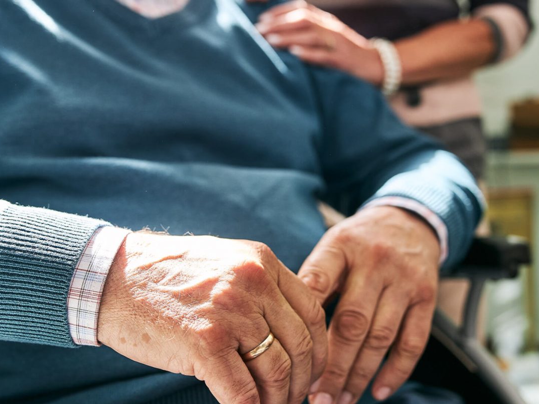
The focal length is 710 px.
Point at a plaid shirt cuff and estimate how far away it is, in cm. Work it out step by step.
Pixel: (92, 283)
Edge pixels: (76, 343), (107, 226)
Apparent size = √((107 - 76)² + (343 - 226)²) = 121 px
Actual size ≈ 7.5 cm
Depth = focal length · actual size / apparent size = 710 · 7.5 / 121 = 44.0 cm
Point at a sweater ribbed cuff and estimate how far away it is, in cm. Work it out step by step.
Pixel: (27, 274)
Edge pixels: (3, 339), (49, 210)
Apparent size = √((49 - 3)² + (339 - 210)²) = 137 px
Actual size ≈ 8.4 cm
Depth = focal length · actual size / apparent size = 710 · 8.4 / 137 = 43.5 cm
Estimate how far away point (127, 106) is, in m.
0.604
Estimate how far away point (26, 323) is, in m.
0.440
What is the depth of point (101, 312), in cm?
44.1
